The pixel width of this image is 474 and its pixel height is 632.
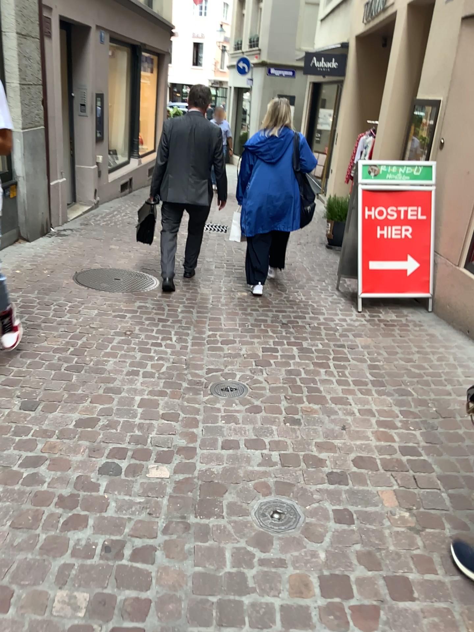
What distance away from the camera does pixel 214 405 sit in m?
2.72

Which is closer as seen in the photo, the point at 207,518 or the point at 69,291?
the point at 207,518

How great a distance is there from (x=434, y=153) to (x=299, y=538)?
140 inches

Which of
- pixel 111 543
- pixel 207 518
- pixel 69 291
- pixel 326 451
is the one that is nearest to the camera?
pixel 111 543

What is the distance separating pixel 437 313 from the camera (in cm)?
424

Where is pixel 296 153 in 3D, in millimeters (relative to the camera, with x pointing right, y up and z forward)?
(495, 1283, 4316)

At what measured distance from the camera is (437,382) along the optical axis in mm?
3018

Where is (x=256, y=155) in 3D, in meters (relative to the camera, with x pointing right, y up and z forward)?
(0.17, 1.24, 4.25)

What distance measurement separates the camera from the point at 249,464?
225 cm

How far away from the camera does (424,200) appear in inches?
168

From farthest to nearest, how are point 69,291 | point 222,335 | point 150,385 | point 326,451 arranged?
point 69,291 > point 222,335 > point 150,385 > point 326,451

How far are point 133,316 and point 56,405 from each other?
4.37 ft

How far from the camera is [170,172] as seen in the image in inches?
167

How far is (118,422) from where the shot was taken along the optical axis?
2.48 m

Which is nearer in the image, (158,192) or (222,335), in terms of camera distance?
(222,335)

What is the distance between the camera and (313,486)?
2.13 meters

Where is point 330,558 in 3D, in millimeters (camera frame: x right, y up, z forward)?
(321, -842, 1776)

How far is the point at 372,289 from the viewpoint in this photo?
4.27 m

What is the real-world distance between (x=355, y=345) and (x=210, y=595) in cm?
221

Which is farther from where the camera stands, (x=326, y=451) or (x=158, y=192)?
(x=158, y=192)

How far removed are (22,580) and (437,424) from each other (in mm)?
1948

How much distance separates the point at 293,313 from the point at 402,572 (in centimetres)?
254

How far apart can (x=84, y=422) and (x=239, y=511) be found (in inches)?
35.0
